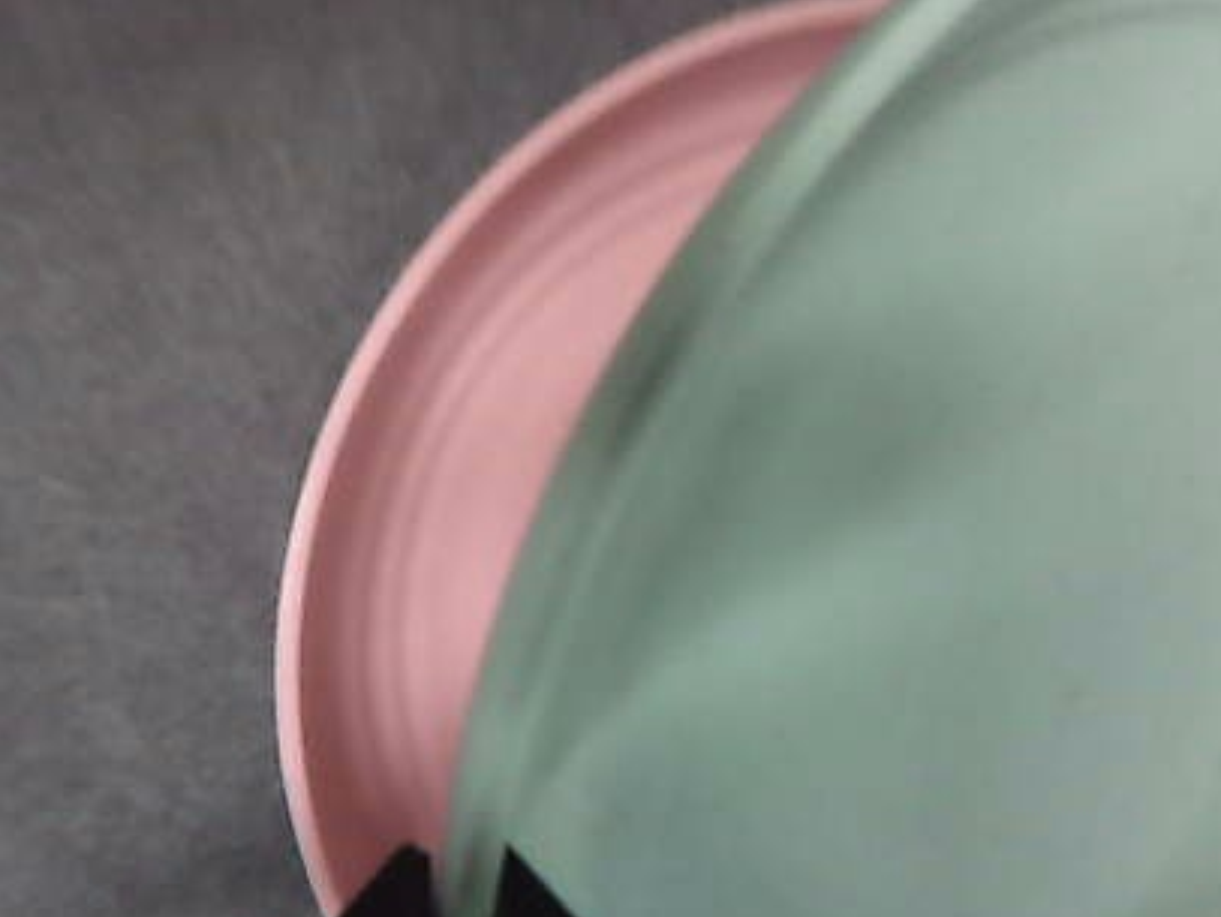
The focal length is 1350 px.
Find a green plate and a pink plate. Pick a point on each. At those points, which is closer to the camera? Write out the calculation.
Green plate: at (927, 714), depth ≈ 15.9 cm
Pink plate: at (479, 359), depth ≈ 21.3 cm
Compare the depths: 15.9 < 21.3
Answer: green plate
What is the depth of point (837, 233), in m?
0.123
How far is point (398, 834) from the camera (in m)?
0.215
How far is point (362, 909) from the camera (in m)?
0.107
